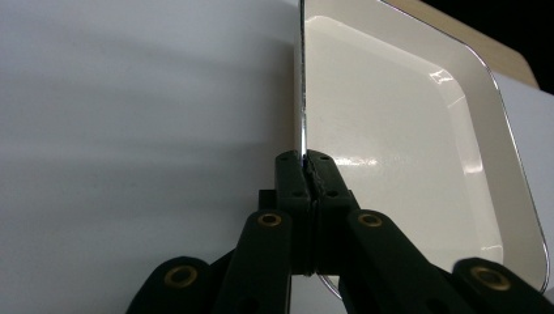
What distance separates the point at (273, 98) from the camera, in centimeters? 20.4 cm
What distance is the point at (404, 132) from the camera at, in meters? 0.205 m
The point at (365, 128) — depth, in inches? 7.5 in
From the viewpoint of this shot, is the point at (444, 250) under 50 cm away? yes
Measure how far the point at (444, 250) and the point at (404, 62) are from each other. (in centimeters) 14.7 cm
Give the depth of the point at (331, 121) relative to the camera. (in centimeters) 18.2 cm
